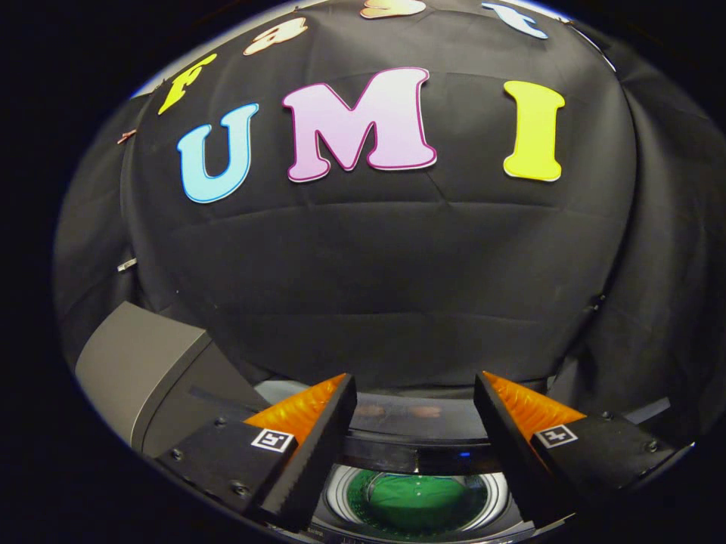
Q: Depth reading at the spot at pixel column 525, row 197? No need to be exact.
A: Approximately 44 cm
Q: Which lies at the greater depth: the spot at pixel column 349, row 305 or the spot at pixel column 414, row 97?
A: The spot at pixel column 349, row 305
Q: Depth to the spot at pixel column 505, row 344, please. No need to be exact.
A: Approximately 64 cm
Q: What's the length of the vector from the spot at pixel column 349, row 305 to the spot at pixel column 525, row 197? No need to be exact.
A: Approximately 54 cm
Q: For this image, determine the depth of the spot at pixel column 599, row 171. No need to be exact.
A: Approximately 34 cm
